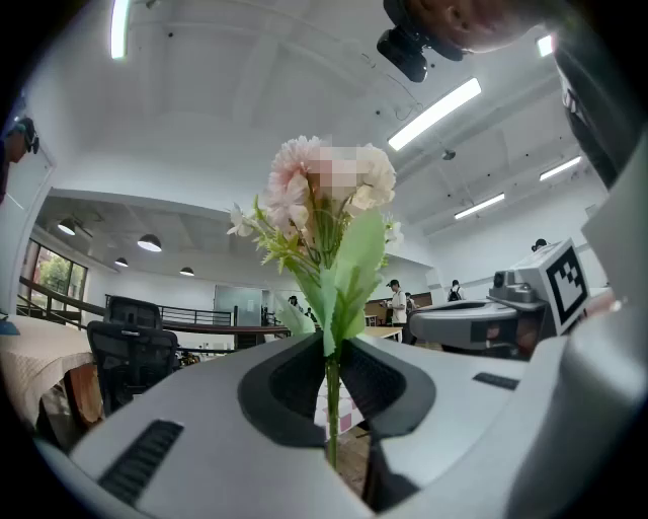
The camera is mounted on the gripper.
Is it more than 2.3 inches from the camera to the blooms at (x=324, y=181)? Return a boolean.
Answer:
true
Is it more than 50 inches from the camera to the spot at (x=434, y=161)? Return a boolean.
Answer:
true
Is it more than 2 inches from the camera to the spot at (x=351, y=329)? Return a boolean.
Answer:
true
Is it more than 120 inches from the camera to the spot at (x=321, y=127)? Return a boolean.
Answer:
false
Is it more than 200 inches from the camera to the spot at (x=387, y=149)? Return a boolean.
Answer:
false
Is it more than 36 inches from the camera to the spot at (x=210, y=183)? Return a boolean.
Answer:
true
